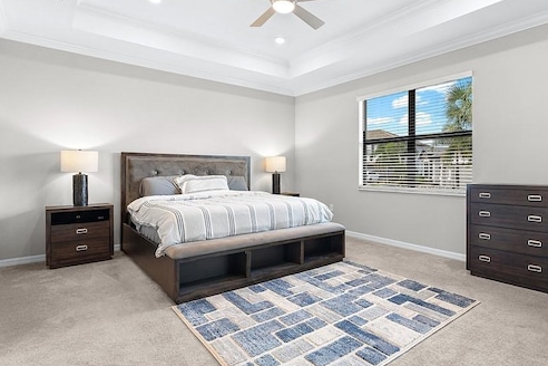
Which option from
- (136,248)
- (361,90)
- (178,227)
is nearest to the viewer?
(178,227)

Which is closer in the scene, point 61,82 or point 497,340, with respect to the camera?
point 497,340

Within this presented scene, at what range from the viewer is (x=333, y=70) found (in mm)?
4933

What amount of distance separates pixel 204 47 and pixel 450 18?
3133 mm

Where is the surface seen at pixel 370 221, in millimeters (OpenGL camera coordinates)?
(1495, -596, -4850)

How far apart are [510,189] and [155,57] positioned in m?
4.55

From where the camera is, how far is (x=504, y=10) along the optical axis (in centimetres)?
297

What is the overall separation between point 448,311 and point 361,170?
2.96m

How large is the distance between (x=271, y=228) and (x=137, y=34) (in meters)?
2.93

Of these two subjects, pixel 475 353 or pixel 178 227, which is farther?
pixel 178 227

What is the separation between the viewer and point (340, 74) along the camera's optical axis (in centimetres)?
509

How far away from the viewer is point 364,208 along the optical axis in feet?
16.2

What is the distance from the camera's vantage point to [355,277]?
318cm

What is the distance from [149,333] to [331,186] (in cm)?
392

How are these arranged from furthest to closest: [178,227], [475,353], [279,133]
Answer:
1. [279,133]
2. [178,227]
3. [475,353]

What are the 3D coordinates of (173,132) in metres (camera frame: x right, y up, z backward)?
(-1.48, 0.75, -4.99)

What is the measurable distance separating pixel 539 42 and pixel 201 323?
4039 millimetres

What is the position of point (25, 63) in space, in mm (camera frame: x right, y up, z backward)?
(-2843, 1371, -4009)

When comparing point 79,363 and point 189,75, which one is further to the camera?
point 189,75

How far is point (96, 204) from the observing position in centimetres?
406

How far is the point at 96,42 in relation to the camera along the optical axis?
4.15 meters

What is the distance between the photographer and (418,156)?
4.28 metres

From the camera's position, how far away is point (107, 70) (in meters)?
4.48
